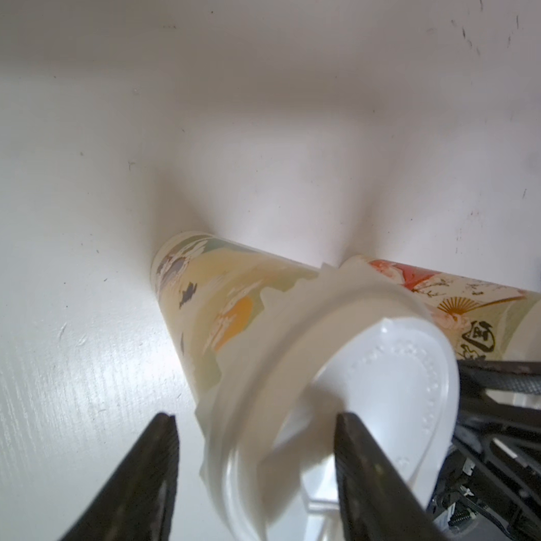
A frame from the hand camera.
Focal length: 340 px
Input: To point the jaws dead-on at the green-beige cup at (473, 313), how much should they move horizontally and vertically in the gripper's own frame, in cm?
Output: 13.3cm to the right, 4.6cm down
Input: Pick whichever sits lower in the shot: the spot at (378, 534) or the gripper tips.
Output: the spot at (378, 534)
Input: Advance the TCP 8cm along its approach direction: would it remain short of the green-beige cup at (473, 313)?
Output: yes
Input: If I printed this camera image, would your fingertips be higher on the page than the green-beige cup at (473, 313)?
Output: no
